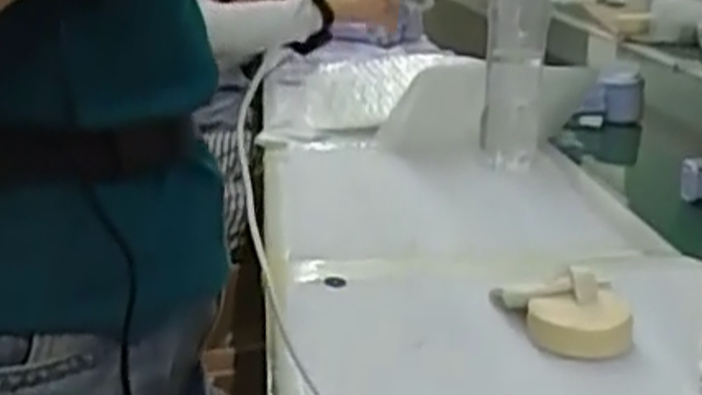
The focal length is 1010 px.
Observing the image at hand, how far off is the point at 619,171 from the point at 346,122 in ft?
1.177

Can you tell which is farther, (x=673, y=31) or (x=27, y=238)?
(x=673, y=31)

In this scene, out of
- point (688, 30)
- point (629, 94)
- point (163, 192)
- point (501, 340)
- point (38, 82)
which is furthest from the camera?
point (688, 30)

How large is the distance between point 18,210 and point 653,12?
175.4 centimetres

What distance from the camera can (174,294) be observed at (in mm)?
515

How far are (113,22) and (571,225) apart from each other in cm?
69.2

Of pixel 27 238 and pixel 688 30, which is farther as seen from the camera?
pixel 688 30

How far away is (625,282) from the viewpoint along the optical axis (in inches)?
29.31

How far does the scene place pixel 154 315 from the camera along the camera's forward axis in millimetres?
507

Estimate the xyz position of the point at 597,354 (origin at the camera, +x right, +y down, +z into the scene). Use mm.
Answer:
(153, 97, 617)

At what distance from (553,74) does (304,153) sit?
0.290 meters

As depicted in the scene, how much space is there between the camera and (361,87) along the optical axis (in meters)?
1.210

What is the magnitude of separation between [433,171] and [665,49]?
3.551 feet

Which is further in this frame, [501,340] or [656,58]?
[656,58]

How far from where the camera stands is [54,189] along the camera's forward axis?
439mm

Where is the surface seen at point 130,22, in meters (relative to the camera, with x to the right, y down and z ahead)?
(-0.098, -0.078, 0.455)

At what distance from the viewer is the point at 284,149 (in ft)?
3.737

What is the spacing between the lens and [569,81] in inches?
44.25

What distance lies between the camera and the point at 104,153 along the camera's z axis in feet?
1.505

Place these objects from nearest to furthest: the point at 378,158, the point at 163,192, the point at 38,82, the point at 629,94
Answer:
the point at 38,82 < the point at 163,192 < the point at 378,158 < the point at 629,94

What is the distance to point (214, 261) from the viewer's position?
541 millimetres

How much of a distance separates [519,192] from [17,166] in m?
0.681

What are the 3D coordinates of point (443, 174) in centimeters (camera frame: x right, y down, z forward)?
(10.0, -2.5, 108.1)
